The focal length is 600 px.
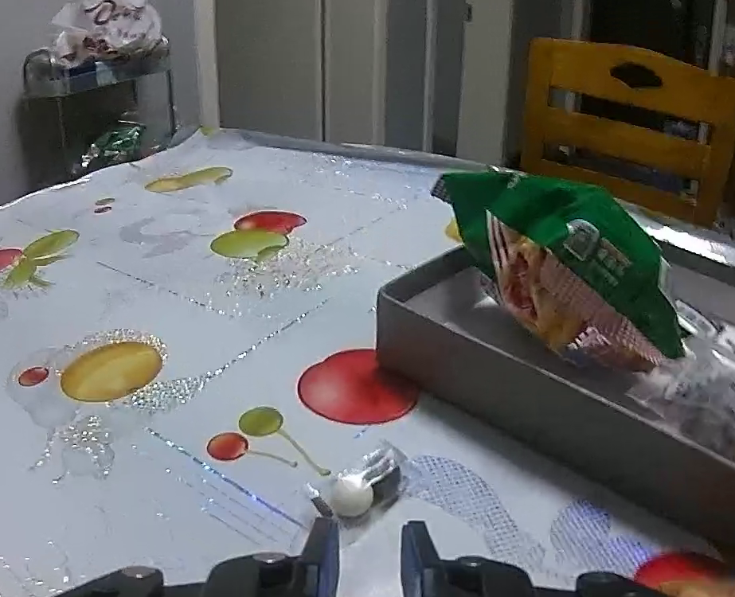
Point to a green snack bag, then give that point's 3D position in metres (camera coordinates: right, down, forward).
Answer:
(576, 259), at (0.080, -0.016, 0.218)

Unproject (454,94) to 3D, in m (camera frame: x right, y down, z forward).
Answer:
(0.493, -1.193, 3.277)

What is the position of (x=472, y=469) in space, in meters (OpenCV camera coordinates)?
(0.041, 0.066, 0.222)

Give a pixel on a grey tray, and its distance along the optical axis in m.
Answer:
(552, 384), 0.213 m

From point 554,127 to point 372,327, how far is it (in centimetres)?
93.6

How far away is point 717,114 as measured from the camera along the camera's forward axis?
92.9 centimetres

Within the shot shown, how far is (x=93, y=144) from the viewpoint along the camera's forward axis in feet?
4.33

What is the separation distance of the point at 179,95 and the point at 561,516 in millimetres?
1707

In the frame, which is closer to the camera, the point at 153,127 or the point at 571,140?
the point at 571,140

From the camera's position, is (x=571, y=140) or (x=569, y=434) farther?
(x=571, y=140)

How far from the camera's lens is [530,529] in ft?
0.64

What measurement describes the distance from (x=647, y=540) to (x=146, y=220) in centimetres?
43.1

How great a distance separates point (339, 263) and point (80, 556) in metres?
0.26

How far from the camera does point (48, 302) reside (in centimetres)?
34.8

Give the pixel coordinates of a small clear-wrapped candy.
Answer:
(357, 487)

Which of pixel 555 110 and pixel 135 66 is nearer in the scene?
pixel 555 110

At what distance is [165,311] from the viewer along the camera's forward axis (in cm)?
33.2

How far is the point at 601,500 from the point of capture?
0.674 ft

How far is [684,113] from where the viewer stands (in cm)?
97.3

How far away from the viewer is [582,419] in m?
0.21
